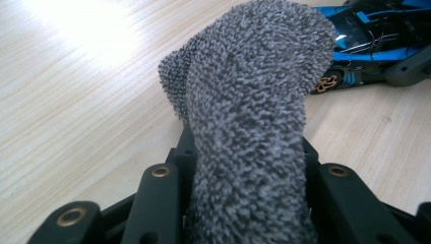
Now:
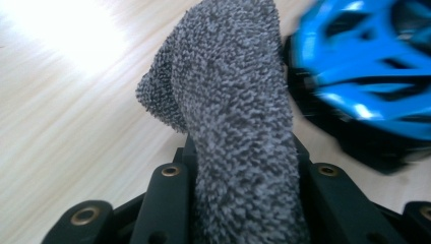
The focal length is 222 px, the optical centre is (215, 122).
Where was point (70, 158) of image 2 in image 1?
[82, 81]
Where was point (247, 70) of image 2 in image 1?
moved
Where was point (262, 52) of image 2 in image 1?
moved
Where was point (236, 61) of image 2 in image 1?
moved
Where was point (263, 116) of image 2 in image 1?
moved
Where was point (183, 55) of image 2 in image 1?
moved
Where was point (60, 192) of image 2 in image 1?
[70, 105]
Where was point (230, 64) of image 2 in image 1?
moved
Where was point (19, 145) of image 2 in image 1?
[41, 69]
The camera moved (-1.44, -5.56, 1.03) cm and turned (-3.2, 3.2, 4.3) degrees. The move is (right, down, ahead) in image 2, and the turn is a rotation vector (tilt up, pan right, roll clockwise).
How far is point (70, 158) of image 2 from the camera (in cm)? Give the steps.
In image 1: (82, 81)
Lens distortion: small
With the camera's turn undone = (82, 81) rotated by (3.2, -3.2, -4.3) degrees = (60, 77)
Disparity in y = 77 - 158 = -81 px
Pixels from centre = 77 - 122 = -45 px
Depth = (focal length * move down - pixels from centre * move ahead) / disparity = (222 * (-5.56) - (-45) * 1.03) / (-81) = (-1234.32 - (-46.35)) / (-81) = -1187.97 / (-81) = 14.7 cm
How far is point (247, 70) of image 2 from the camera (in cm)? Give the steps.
In image 1: it moved, so can't triangulate
Depth ≈ 7.0 cm
